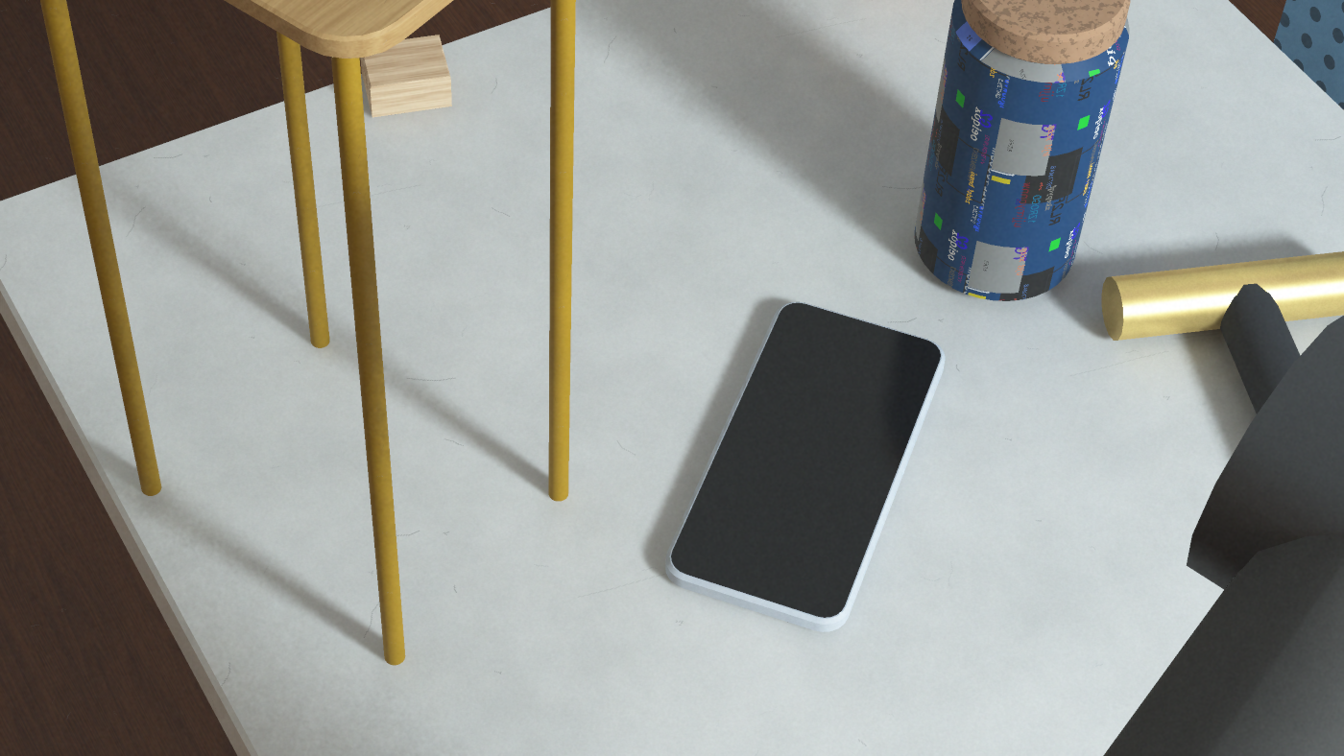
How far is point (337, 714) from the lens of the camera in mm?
884

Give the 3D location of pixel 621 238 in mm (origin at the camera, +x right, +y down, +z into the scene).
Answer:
(-21, -59, 1040)

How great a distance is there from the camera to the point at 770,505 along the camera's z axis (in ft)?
3.09

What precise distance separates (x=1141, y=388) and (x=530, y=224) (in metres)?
0.27

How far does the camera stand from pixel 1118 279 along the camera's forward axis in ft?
3.29

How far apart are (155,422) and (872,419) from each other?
0.28m

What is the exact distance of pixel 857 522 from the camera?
36.97 inches

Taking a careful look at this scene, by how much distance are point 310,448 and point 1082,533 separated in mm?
303

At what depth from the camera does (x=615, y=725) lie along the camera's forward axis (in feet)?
2.91

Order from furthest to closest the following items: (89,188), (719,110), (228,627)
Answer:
1. (719,110)
2. (228,627)
3. (89,188)

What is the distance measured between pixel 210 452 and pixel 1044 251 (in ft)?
1.13

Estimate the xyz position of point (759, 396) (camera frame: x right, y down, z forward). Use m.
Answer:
(0.035, 0.007, 0.977)

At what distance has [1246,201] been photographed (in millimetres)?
1069

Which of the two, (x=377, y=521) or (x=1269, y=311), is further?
(x=1269, y=311)

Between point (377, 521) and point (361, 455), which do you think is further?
point (361, 455)

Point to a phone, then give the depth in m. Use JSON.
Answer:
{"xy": [806, 467], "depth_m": 0.955}

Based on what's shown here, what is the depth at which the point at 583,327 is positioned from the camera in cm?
100.7

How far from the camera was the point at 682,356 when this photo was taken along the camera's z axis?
100.0 cm
